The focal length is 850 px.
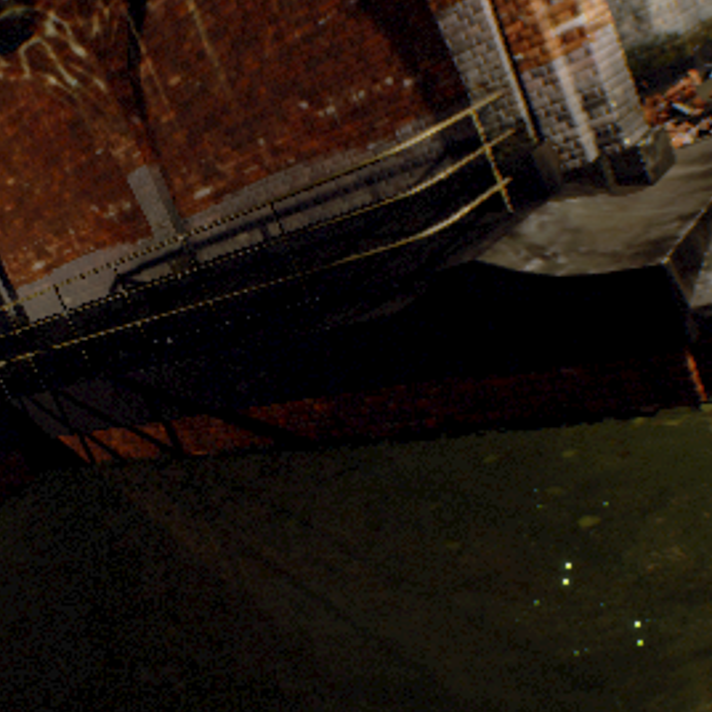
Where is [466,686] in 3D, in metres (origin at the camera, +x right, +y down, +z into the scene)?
(1.02, 3.46, 9.47)

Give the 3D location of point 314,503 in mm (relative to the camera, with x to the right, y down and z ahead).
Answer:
(-542, 1602, 9450)

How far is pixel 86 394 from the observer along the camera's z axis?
10695mm

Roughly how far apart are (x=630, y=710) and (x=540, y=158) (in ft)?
16.7

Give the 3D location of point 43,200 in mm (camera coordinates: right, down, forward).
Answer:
(-5101, -2541, 13005)

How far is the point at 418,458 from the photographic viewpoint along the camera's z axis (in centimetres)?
844

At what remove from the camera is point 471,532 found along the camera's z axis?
852 cm

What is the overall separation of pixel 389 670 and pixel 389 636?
54cm

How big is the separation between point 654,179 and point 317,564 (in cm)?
523

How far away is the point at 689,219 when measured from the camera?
7.30 metres

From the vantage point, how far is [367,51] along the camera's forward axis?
9.34m

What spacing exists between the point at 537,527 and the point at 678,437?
1.57 metres

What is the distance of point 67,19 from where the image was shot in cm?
987

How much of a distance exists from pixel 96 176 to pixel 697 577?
29.9 feet

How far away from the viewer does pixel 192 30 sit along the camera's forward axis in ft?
33.7

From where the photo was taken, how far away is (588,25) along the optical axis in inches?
332

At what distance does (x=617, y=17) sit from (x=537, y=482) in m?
8.08

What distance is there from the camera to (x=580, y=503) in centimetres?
778
